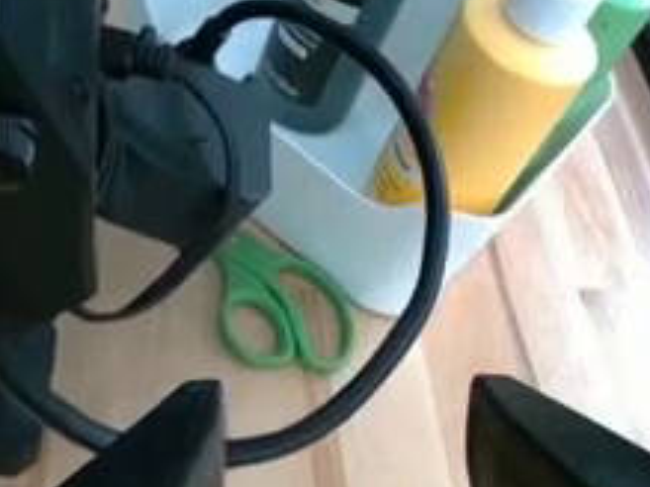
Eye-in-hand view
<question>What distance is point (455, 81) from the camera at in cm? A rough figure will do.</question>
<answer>Somewhere near 33 cm.</answer>
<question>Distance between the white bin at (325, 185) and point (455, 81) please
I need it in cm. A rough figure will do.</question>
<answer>7 cm or so.</answer>
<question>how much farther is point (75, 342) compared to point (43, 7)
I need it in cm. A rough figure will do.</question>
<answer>20 cm, approximately.</answer>
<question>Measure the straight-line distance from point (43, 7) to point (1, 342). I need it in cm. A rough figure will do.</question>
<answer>roughly 7 cm</answer>
